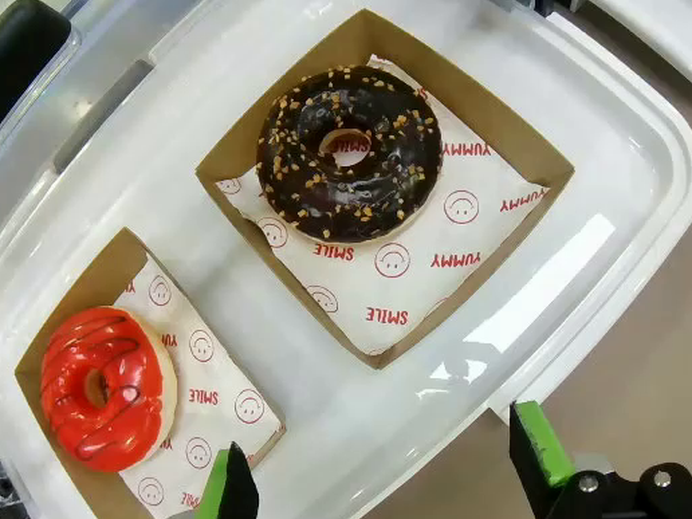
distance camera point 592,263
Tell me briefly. Approximately 220 mm.
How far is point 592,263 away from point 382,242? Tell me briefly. My estimate is 106 mm.
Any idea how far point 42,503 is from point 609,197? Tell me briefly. approx 384 mm
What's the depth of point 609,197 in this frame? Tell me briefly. The camera is 223 mm from point 609,197.
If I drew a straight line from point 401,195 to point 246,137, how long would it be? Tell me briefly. That's roughly 90 mm.
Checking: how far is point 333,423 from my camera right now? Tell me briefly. It's 234 mm away.
